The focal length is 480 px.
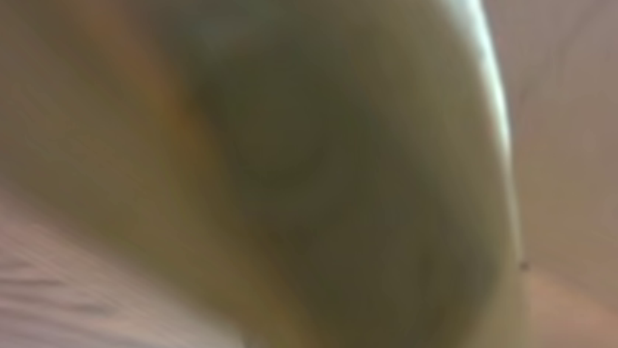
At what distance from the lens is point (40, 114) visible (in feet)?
1.669

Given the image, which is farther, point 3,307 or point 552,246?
point 552,246

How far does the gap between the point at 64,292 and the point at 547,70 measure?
52.9 centimetres

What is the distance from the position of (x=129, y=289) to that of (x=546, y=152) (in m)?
0.435

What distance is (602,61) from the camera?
1.670ft

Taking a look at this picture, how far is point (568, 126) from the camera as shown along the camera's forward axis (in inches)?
19.74

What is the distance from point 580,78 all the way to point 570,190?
0.413 feet

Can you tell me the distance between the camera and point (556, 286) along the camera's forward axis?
48.0 cm

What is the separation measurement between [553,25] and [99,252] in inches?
20.64

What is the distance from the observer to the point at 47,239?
1.452 feet

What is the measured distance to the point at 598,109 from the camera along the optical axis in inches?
19.68

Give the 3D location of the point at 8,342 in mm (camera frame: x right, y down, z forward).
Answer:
(-244, 138, 394)

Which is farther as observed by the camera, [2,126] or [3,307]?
[2,126]

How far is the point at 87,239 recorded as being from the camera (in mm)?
447

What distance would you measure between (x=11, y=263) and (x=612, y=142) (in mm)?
598

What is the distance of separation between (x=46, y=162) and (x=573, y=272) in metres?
0.551

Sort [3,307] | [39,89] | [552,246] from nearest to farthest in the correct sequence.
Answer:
[3,307] < [552,246] < [39,89]

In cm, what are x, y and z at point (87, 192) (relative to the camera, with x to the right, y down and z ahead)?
(-21.0, 1.8, 47.0)

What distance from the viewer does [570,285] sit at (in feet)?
1.583

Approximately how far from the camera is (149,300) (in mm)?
425

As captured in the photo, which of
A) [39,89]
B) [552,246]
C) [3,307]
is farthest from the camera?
[39,89]

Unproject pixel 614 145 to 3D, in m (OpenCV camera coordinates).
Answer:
(0.326, -0.031, 0.491)
